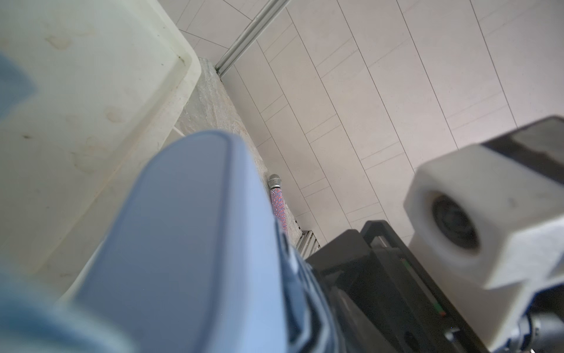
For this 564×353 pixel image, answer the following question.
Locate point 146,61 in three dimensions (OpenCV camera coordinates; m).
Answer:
(-0.120, -0.109, 0.185)

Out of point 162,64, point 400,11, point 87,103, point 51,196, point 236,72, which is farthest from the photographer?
point 236,72

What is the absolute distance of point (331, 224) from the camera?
825 millimetres

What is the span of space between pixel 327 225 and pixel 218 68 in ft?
2.42

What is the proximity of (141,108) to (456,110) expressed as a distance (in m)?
0.76

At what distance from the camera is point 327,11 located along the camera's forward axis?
1.964 ft

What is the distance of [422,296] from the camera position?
0.315 ft

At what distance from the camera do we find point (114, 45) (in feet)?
0.54

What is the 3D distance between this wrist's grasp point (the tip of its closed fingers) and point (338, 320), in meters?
0.03

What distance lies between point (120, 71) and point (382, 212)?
0.80 m

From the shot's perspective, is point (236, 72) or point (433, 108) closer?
point (433, 108)

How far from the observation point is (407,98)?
23.23 inches

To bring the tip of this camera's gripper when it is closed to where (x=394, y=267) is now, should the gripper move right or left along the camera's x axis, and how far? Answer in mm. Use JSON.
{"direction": "right", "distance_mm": 64}

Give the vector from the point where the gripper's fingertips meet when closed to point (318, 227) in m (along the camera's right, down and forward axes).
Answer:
(0.191, 0.120, 0.756)

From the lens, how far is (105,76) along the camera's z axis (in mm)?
153

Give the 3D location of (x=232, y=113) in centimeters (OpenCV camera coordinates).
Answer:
(-14.8, -23.6, 69.6)

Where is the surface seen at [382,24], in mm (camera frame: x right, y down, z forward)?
(308, -427, 560)

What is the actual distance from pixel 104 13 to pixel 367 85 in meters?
0.65

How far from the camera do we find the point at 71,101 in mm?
132

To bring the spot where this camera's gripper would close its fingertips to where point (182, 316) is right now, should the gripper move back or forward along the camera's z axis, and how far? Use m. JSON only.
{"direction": "back", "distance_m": 0.041}

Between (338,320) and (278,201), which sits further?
(278,201)

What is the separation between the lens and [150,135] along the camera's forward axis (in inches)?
6.38

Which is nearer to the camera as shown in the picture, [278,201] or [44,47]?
[44,47]

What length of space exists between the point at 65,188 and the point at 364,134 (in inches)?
28.18

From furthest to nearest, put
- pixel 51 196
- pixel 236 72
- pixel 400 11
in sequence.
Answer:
pixel 236 72
pixel 400 11
pixel 51 196

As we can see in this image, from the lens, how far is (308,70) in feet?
2.19

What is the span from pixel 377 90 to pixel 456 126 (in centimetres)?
24.3
